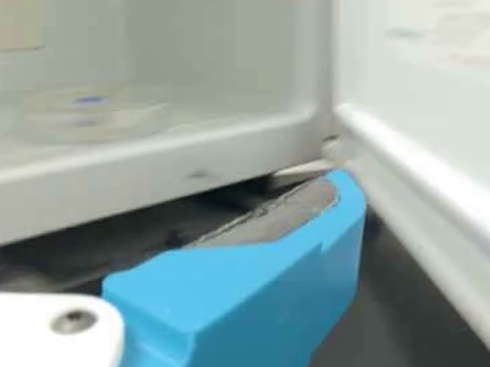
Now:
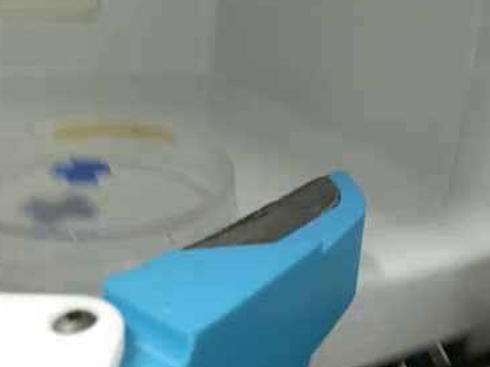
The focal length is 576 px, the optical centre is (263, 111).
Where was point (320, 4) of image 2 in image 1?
[200, 15]
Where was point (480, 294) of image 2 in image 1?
[303, 141]
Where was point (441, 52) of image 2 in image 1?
[268, 27]
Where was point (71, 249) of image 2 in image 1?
[99, 127]
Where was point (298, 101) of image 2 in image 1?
[195, 78]
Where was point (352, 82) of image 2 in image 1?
[226, 57]
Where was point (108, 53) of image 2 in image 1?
[55, 71]
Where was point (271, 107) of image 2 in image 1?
[178, 88]
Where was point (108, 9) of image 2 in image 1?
[52, 41]
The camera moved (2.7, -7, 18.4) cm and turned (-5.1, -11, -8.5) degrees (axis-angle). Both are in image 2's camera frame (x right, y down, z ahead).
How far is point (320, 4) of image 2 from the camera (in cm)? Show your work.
Match in image 1: (200, 15)
Lens distortion: small
Corrected for the turn = (200, 15) rotated by (5.1, 11, 8.5) degrees = (330, -39)
Disparity in y = -39 - 4 = -43 px
Pixels from centre = -39 - 111 = -150 px
Depth = (focal length × move down - pixels from centre × move ahead) / disparity = (576 × (-7) - (-150) × 18.4) / (-43) = (-4032 - (-2760)) / (-43) = -1272 / (-43) = 29.6 cm
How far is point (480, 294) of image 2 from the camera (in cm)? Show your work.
Match in image 1: (303, 141)
Lens distortion: small
Corrected for the turn = (303, 141) rotated by (5.1, 11, 8.5) degrees = (415, 104)
Disparity in y = 104 - 294 = -190 px
Pixels from centre = 104 - 111 = -7 px
Depth = (focal length × move down - pixels from centre × move ahead) / disparity = (576 × (-7) - (-7) × 18.4) / (-190) = (-4032 - (-128.8)) / (-190) = -3903.2 / (-190) = 20.5 cm
